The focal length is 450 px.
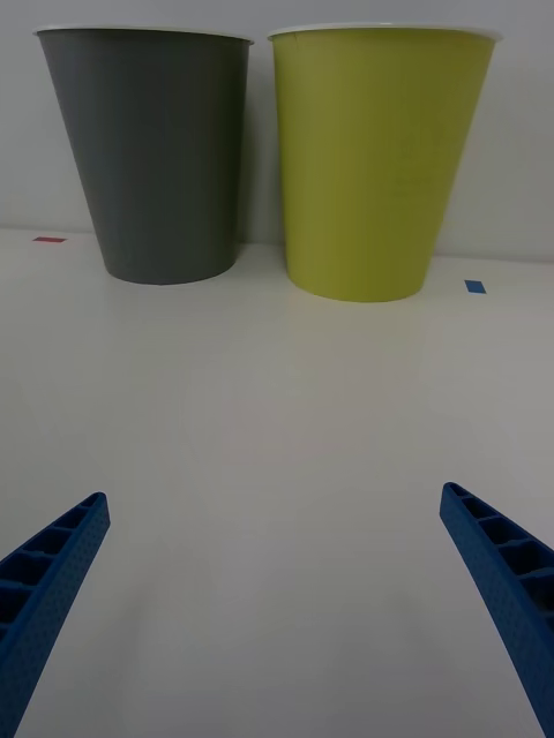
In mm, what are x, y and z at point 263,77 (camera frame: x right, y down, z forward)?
(-13, -333, 510)

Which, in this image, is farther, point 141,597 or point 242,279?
point 242,279

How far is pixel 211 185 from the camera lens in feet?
1.519

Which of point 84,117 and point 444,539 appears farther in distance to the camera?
point 84,117

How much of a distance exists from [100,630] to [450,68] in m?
0.438

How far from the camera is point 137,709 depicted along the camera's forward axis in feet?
0.540

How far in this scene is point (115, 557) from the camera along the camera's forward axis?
8.54 inches

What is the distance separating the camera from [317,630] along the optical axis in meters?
0.190

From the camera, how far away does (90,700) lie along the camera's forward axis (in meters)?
0.167

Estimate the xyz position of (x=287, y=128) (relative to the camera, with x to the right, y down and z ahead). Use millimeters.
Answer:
(12, -226, 420)

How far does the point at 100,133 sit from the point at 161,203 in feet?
0.257

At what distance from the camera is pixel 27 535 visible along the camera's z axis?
226 mm

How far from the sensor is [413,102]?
36.2cm

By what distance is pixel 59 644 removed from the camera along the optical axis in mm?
183

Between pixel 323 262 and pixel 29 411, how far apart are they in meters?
0.298

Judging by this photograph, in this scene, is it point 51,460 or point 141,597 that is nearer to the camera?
point 141,597

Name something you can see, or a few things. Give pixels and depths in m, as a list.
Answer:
- gray bin (156, 151): 0.418 m
- light green bin (376, 163): 0.391 m

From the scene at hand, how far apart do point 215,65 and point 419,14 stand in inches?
9.35
